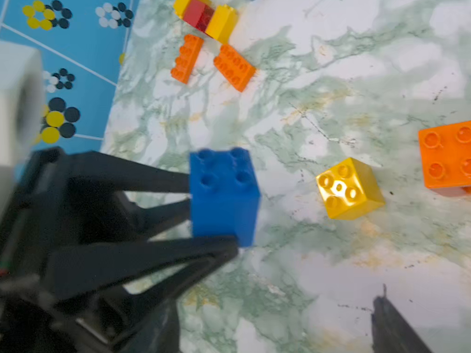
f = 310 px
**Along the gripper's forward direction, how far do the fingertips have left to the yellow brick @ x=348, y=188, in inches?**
about 4.8 inches

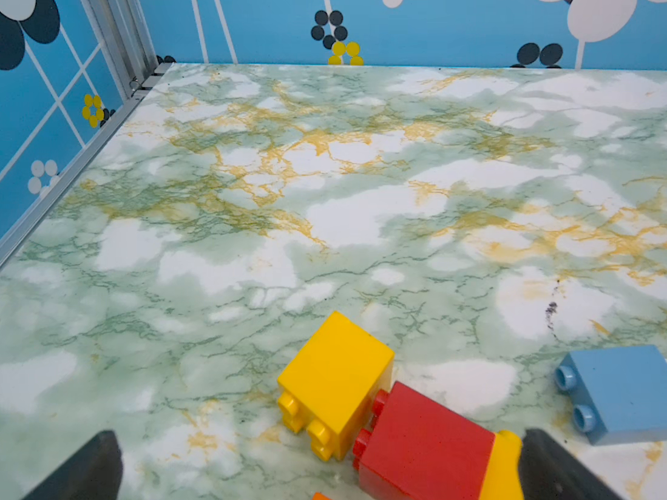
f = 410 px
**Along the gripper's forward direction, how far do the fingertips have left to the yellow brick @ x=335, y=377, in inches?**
about 2.2 inches

